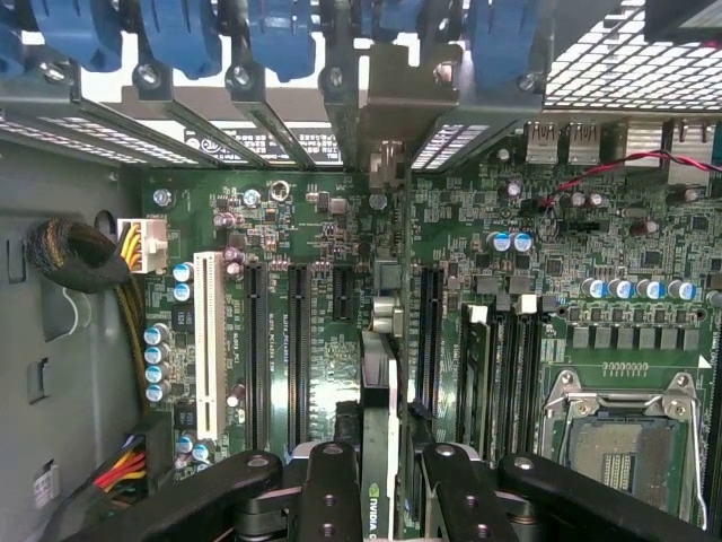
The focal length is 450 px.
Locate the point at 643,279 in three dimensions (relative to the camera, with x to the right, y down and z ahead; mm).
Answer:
(134, 2, 207)

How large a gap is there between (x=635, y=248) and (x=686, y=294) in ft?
0.097

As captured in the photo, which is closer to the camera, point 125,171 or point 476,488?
point 476,488

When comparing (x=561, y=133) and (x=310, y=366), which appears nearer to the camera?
(x=561, y=133)

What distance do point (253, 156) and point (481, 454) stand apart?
17.2cm

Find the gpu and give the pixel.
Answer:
(382, 363)

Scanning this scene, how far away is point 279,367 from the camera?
0.213m

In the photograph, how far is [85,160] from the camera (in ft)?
0.573

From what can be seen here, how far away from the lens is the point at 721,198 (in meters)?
0.204

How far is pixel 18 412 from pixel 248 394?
3.56 inches

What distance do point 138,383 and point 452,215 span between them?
17.2 cm

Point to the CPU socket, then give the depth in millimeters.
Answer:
[615, 435], 214 millimeters

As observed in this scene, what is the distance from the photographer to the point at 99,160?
177 millimetres

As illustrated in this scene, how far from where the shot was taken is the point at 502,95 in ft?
0.311

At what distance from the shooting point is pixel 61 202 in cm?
16.2

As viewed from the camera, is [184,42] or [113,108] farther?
[113,108]

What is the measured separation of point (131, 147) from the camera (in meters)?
0.153

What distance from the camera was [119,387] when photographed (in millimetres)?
202

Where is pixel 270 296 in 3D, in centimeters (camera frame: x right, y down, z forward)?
(-4.2, 1.0, 21.0)
